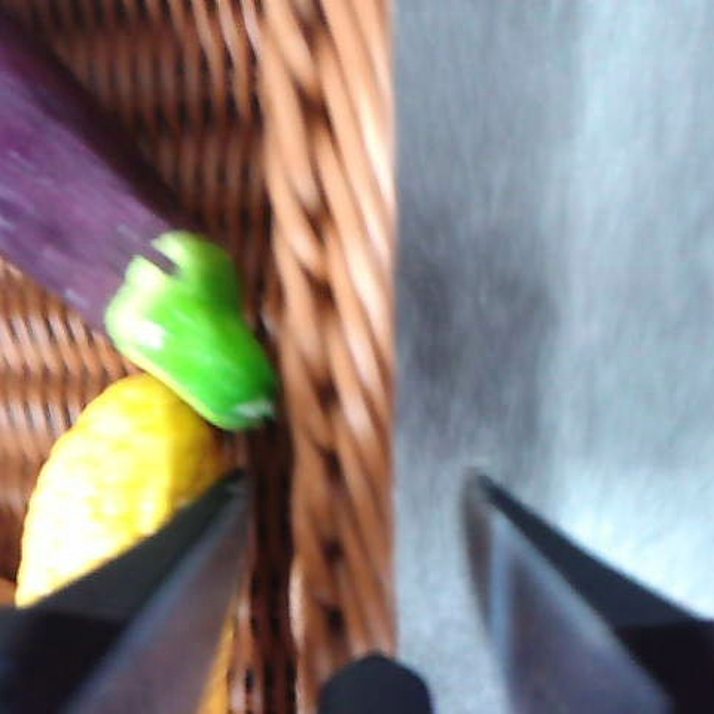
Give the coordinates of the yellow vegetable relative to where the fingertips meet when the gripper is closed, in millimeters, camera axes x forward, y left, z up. [-10, 45, 6]
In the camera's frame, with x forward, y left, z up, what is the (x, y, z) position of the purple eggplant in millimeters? [117, 64, 33]
